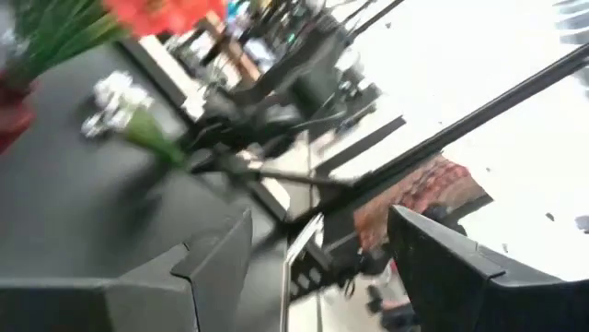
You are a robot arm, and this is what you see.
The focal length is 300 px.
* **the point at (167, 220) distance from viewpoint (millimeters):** 481
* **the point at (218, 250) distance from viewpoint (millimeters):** 70
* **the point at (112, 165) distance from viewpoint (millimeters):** 449
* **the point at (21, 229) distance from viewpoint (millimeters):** 302
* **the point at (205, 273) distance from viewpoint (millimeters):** 63
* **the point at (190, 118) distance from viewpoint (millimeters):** 737
